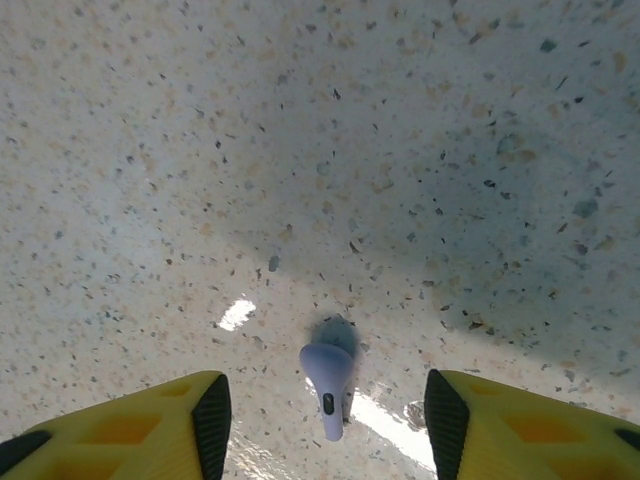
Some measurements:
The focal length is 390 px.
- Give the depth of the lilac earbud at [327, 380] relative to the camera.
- 11.1cm.
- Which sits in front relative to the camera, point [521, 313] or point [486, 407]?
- Point [486, 407].
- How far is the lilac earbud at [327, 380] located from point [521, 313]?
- 5.6cm.
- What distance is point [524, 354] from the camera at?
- 10.3cm.
